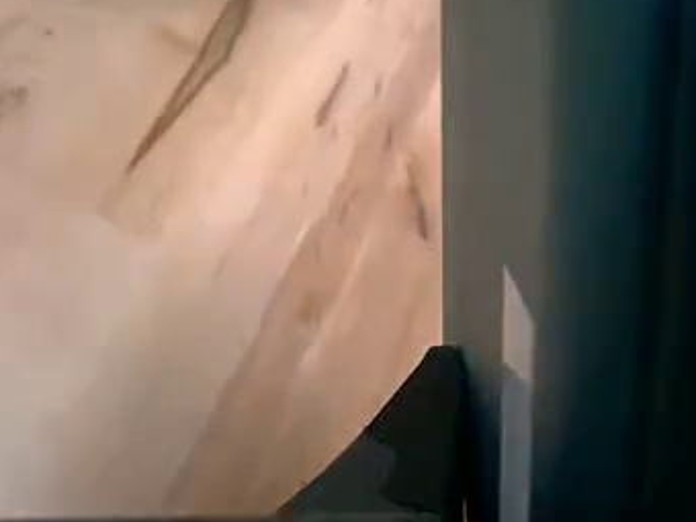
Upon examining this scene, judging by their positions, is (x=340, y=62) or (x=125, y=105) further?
(x=340, y=62)

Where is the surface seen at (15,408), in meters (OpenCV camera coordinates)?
(-0.070, 0.031, 0.149)

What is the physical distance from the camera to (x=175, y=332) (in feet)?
0.560

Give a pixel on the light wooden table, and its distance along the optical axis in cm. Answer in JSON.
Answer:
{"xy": [78, 277], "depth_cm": 16.8}

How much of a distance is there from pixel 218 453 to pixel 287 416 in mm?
20

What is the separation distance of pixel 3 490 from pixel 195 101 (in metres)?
0.118

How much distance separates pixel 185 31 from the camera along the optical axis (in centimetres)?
21.9

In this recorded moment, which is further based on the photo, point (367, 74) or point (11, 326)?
point (367, 74)

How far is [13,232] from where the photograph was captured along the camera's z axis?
16.7cm

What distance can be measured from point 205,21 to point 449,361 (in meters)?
0.172

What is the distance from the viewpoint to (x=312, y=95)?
0.230 meters

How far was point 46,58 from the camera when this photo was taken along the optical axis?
19.3 cm

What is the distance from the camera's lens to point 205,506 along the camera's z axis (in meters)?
0.154

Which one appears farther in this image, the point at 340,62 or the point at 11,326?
the point at 340,62

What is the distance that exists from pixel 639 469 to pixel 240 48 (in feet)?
0.673

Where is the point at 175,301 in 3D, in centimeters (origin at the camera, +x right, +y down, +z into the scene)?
(-4.3, 1.0, 17.5)

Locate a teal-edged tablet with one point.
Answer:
(670,236)

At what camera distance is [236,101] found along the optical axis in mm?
214

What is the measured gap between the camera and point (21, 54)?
0.191 m
